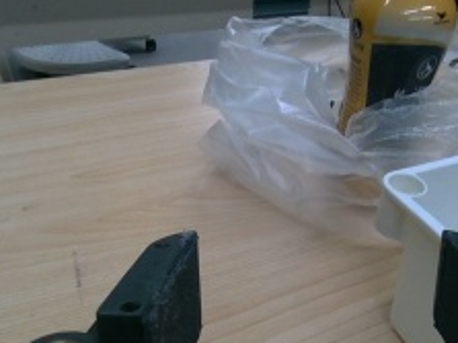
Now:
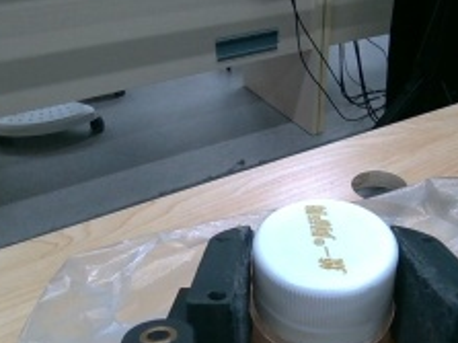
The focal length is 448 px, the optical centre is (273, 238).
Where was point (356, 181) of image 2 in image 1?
hidden
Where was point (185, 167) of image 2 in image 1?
hidden
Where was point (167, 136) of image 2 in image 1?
hidden
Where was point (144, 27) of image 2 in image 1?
out of view
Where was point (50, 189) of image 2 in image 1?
hidden
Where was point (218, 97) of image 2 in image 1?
hidden
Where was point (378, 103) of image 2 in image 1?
hidden
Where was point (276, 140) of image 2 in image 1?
hidden
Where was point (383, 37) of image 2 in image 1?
hidden
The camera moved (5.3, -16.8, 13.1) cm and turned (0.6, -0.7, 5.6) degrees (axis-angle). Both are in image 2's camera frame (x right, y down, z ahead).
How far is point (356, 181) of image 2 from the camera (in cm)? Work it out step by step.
Same point in image 1: hidden, so can't triangulate
Estimated depth ≈ 40.3 cm
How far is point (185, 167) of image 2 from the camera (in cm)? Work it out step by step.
Same point in image 1: hidden, so can't triangulate
Estimated depth ≈ 154.5 cm
